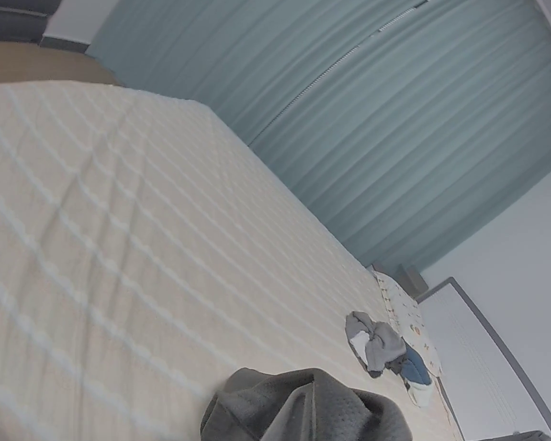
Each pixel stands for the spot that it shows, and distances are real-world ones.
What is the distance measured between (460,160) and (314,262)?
4.815 feet

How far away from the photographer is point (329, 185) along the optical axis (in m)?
1.745

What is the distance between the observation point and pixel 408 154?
158.5cm

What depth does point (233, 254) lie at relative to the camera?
0.600 meters

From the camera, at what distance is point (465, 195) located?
5.244 feet

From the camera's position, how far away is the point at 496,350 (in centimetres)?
87.2

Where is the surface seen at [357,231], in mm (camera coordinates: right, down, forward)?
(624, 78, 1829)

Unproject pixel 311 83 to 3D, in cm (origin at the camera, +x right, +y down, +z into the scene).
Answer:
(20.5, -90.4, 154.2)

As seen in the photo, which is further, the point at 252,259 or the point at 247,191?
the point at 247,191

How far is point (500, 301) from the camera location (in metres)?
1.075

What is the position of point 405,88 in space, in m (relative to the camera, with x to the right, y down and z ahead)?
(0.818, -0.918, 1.445)

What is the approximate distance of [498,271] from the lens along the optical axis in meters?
1.235

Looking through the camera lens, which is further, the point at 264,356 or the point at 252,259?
the point at 252,259

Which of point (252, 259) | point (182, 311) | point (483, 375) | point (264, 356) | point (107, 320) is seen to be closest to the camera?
point (107, 320)

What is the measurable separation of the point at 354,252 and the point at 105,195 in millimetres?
1768

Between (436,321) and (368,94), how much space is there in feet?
5.226

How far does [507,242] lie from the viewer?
1.334 m

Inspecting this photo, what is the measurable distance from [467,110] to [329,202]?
1230 millimetres

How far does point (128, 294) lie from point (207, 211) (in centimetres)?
34.1

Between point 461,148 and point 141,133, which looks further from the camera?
point 461,148

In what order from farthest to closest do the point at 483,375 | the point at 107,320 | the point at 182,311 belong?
the point at 483,375, the point at 182,311, the point at 107,320

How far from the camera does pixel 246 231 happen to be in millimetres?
724

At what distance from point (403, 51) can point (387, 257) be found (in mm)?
1536
